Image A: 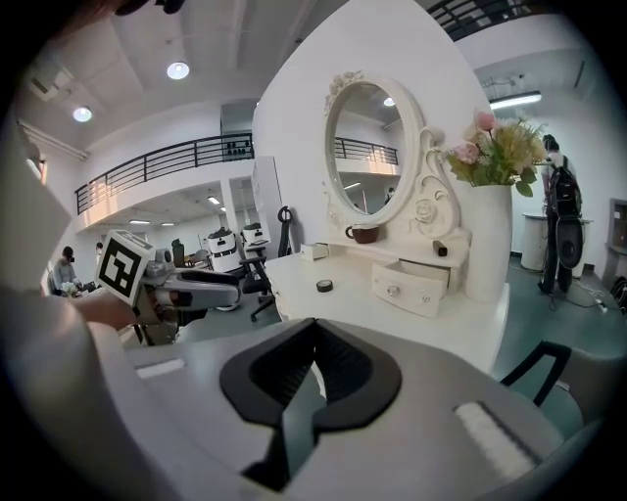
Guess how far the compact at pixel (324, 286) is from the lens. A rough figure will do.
Approximately 415 millimeters.

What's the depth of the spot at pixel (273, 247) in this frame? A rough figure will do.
Around 1885 millimeters.

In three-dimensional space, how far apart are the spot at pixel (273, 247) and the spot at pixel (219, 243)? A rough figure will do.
About 1614 millimeters.

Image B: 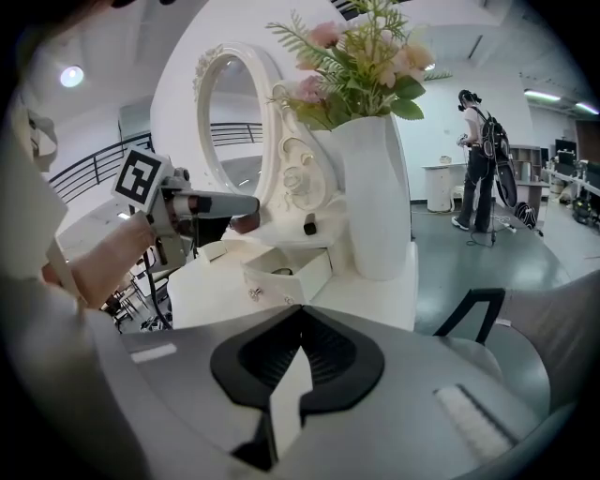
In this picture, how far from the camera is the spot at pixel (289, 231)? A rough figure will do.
Close to 306 millimeters.

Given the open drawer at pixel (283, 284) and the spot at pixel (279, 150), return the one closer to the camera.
The nearer one is the open drawer at pixel (283, 284).

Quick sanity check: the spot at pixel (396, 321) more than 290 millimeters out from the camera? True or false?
False

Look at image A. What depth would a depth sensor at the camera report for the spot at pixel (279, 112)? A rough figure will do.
1293 millimeters from the camera.

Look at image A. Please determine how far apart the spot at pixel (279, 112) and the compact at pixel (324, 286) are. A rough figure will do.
My estimate is 1899 millimeters.

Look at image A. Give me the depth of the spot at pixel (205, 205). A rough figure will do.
About 4459 millimeters.

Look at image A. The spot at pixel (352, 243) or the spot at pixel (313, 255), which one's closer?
The spot at pixel (352, 243).

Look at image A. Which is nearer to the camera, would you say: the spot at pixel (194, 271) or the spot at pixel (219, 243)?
The spot at pixel (194, 271).

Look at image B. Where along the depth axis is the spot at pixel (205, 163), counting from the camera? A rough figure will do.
567 millimeters or so.

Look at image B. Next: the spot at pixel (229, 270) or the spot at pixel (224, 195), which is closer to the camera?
The spot at pixel (224, 195) sits closer.

